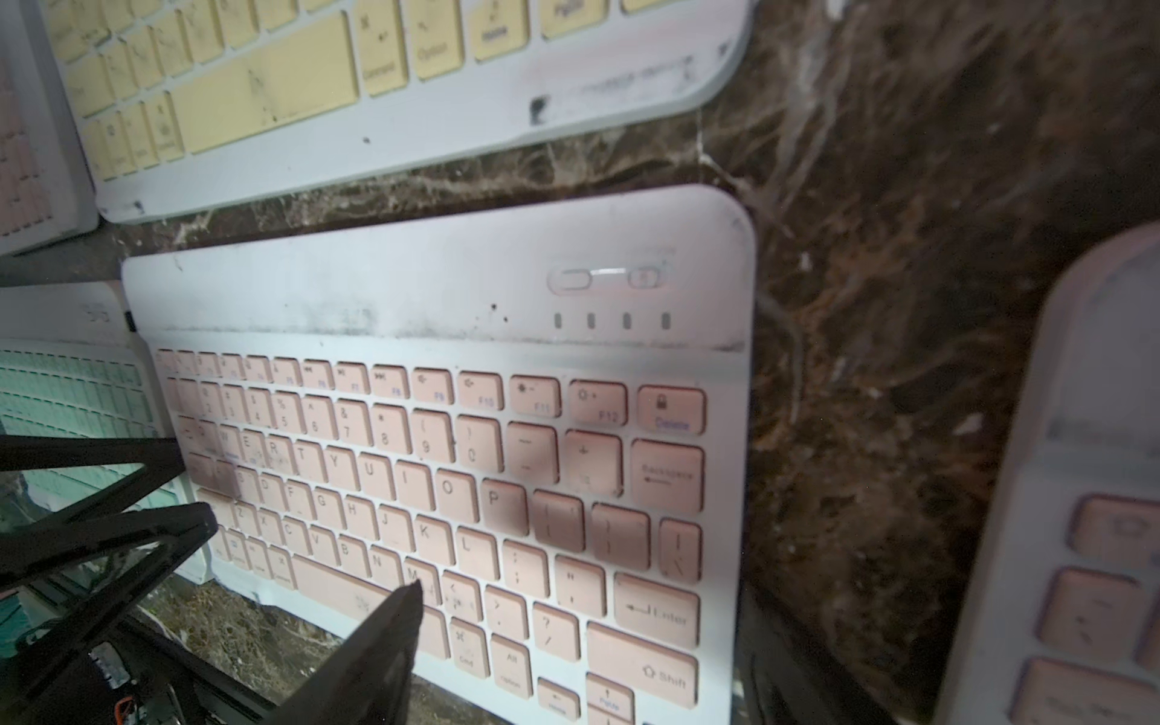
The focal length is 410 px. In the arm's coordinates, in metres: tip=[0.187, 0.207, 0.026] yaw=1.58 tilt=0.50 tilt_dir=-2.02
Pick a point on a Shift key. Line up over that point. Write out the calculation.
Shift key: pixel (626, 660)
Going straight down, the gripper lands at: (591, 579)
Error right in the image ≈ 0.010 m
Error up in the image ≈ -0.019 m
Image right, in the arm's axes = (cos(yaw), sin(yaw)) = (cos(1.58), sin(1.58)) = (-0.009, 1.000)
Image up, in the arm's axes = (-sin(yaw), cos(yaw)) = (-1.000, -0.009)
Move = error right × image right + error up × image up = 0.010 × (-0.009, 1.000) + (-0.019) × (-1.000, -0.009) = (0.019, 0.010) m
New position = tip + move = (0.187, 0.207) + (0.019, 0.010) = (0.206, 0.217) m
Length of the move = √(0.019² + 0.010²) = 0.021 m
Lined up to begin with (within 0.02 m)? 0.021 ≥ 0.02, so no
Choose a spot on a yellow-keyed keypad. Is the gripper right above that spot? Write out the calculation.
Yellow-keyed keypad: pixel (376, 51)
Going straight down, the gripper lands at: (591, 579)
Error right in the image ≈ -0.057 m
Error up in the image ≈ 0.118 m
Image right, in the arm's axes = (cos(yaw), sin(yaw)) = (cos(1.58), sin(1.58)) = (-0.009, 1.000)
Image up, in the arm's axes = (-sin(yaw), cos(yaw)) = (-1.000, -0.009)
Move = error right × image right + error up × image up = -0.057 × (-0.009, 1.000) + 0.118 × (-1.000, -0.009) = (-0.117, -0.058) m
New position = tip + move = (0.187, 0.207) + (-0.117, -0.058) = (0.070, 0.149) m
Length of the move = √((-0.117)² + (-0.058)²) = 0.131 m
Lined up (within 0.02 m)? 0.131 ≥ 0.02, so no
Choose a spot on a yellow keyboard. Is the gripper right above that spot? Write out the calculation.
Yellow keyboard: pixel (199, 84)
Going straight down, the gripper lands at: (591, 579)
Error right in the image ≈ -0.135 m
Error up in the image ≈ 0.122 m
Image right, in the arm's axes = (cos(yaw), sin(yaw)) = (cos(1.58), sin(1.58)) = (-0.009, 1.000)
Image up, in the arm's axes = (-sin(yaw), cos(yaw)) = (-1.000, -0.009)
Move = error right × image right + error up × image up = -0.135 × (-0.009, 1.000) + 0.122 × (-1.000, -0.009) = (-0.121, -0.136) m
New position = tip + move = (0.187, 0.207) + (-0.121, -0.136) = (0.066, 0.071) m
Length of the move = √((-0.121)² + (-0.136)²) = 0.182 m
Lined up (within 0.02 m)? 0.182 ≥ 0.02, so no
